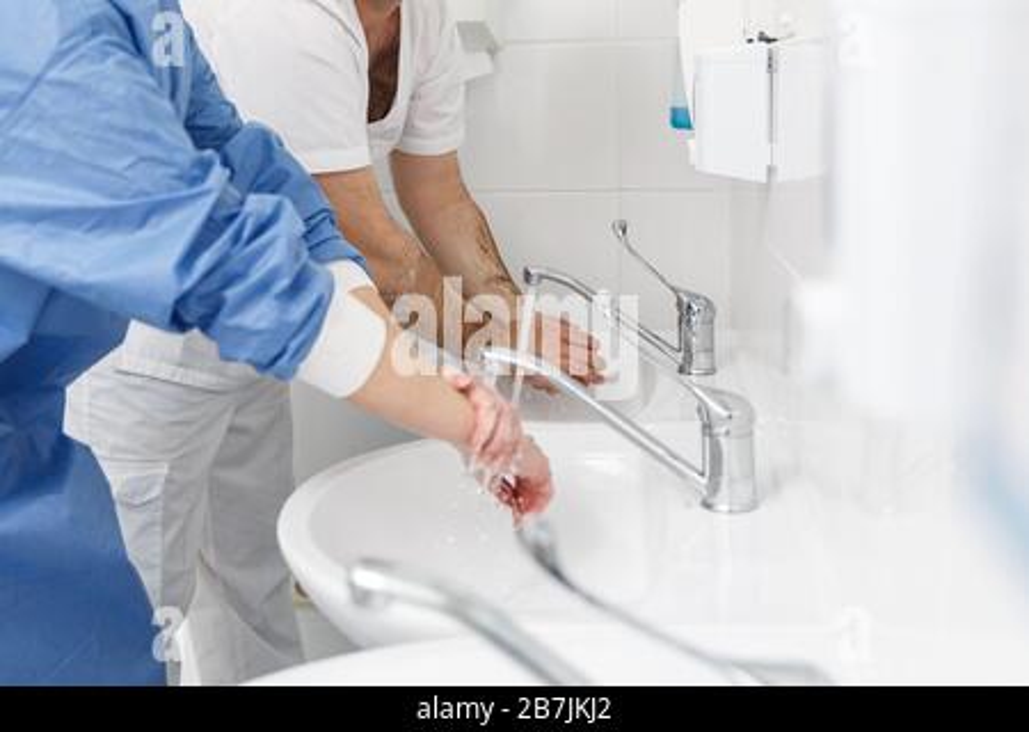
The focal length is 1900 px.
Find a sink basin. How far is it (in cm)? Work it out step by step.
Pixel: (499, 669)
Endpoints: (252, 682), (723, 678)
Size in pixels = sqrt((723 - 252)**2 + (682 - 678)**2) = 471 px
Real size ~ 48.9 cm
Distance = focal length * real size / size in pixels = 1900 * 48.9 / 471 = 197.3 cm
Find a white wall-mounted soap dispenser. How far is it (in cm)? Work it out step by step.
Pixel: (760, 110)
Endpoints: (737, 177), (790, 40)
Size in pixels = sqrt((790 - 737)**2 + (177 - 40)**2) = 147 px
Real size ~ 20.4 cm
Distance = focal length * real size / size in pixels = 1900 * 20.4 / 147 = 263.7 cm
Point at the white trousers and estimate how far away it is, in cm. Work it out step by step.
Pixel: (202, 508)
Endpoints: (152, 378), (264, 673)
Size in pixels = sqrt((264 - 152)**2 + (673 - 378)**2) = 316 px
Real size ~ 51.4 cm
Distance = focal length * real size / size in pixels = 1900 * 51.4 / 316 = 309.1 cm
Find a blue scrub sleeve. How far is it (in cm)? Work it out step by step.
Pixel: (261, 163)
Endpoints: (190, 37), (360, 264)
Size in pixels = sqrt((360 - 190)**2 + (264 - 37)**2) = 284 px
Real size ~ 37.3 cm
Distance = focal length * real size / size in pixels = 1900 * 37.3 / 284 = 249.5 cm
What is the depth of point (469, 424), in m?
2.277
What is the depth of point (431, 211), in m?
3.415
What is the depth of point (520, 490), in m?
2.453
